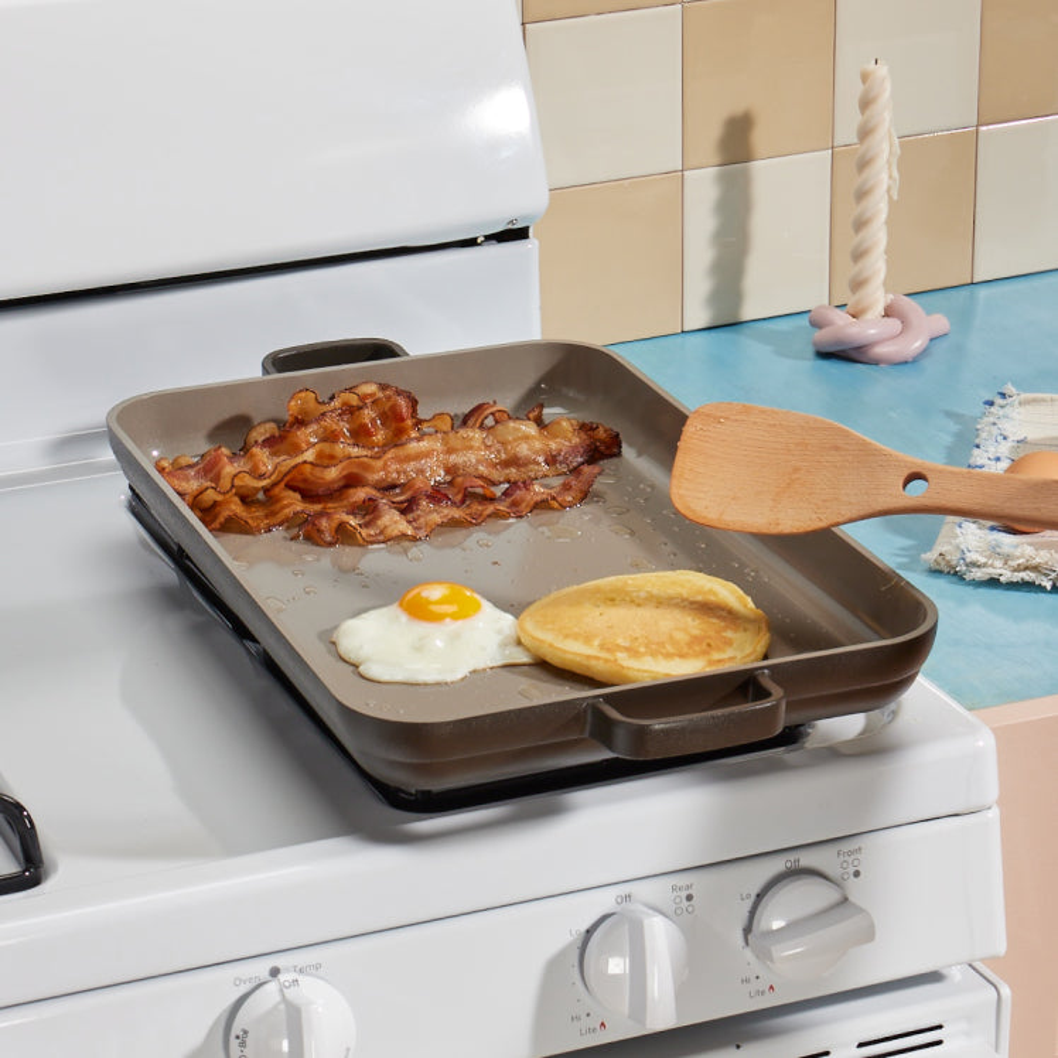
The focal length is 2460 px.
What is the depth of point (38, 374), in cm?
131.9
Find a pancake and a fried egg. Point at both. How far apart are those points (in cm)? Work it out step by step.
Pancake: at (645, 627), depth ~ 101.9 cm
Fried egg: at (430, 637), depth ~ 103.3 cm
Gap across the image ~ 9.0 cm
Depth gap = 103.3 - 101.9 = 1.4 cm
Total distance = sqrt(gap across the image**2 + depth gap**2) = sqrt(9.0**2 + 1.4**2) = 9.1 cm
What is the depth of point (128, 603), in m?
1.162
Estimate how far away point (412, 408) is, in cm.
124.3
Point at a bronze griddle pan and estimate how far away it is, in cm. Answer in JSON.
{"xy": [526, 562], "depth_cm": 112.7}
